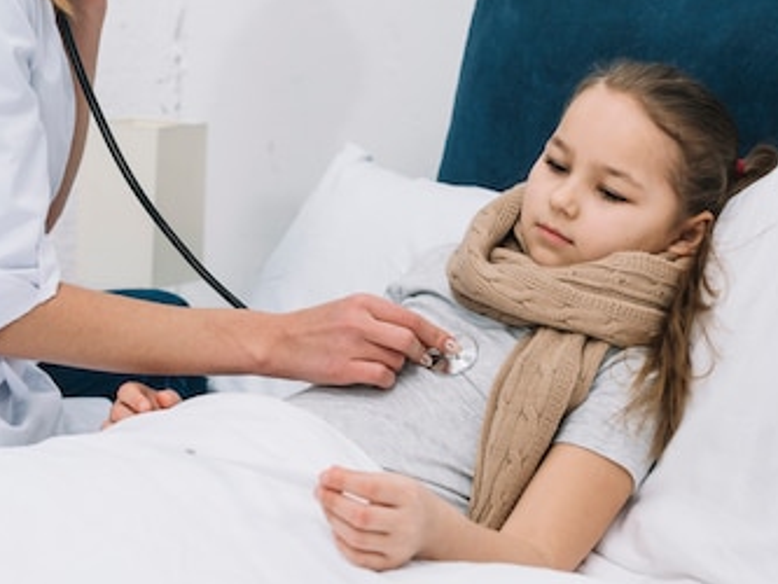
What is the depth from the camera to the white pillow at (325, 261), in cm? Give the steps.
Edges: (210, 387), (494, 195)
Physical size across the line of sight ≈ 40.4 cm
Size in pixels = √((494 - 210)² + (387 - 195)²) = 343 px
Focal length ≈ 1580 px
Distance = focal length · physical size / size in pixels = 1580 · 40.4 / 343 = 186.1 cm
